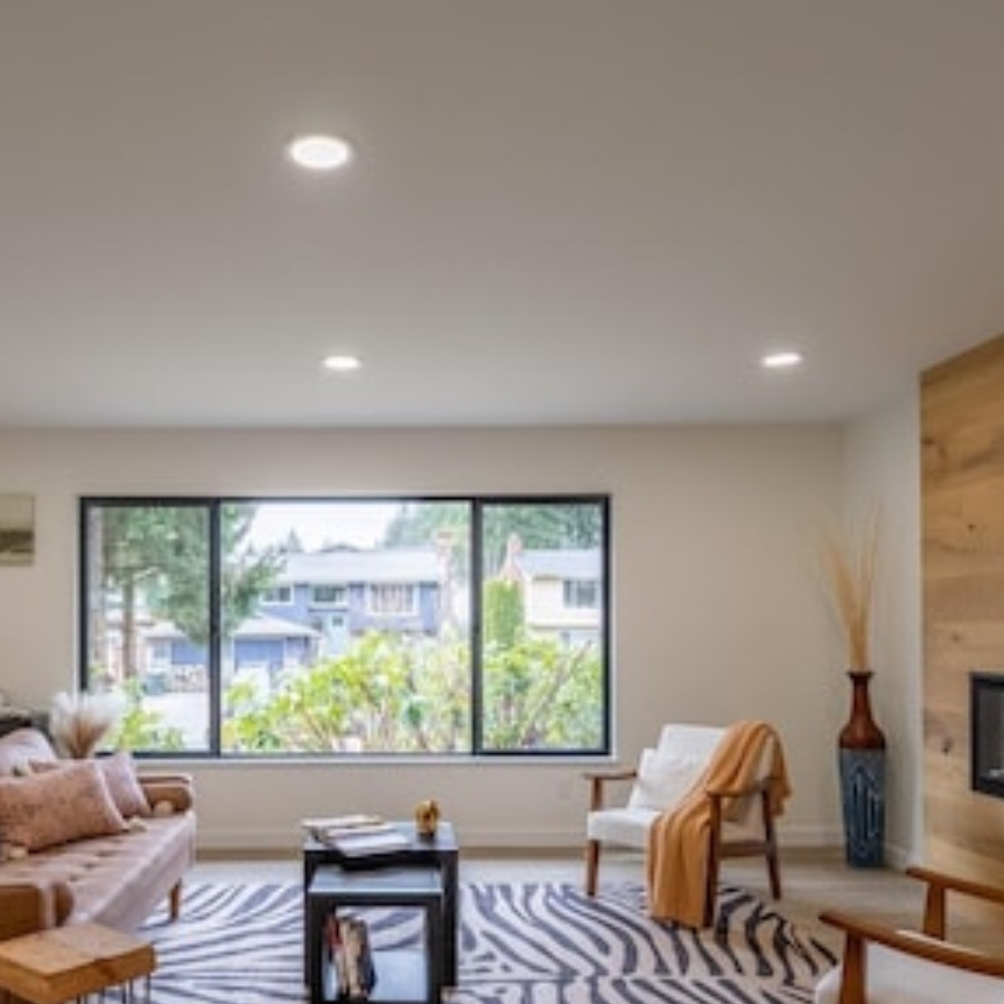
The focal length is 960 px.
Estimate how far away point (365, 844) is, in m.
3.51
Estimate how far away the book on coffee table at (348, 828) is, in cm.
367.1
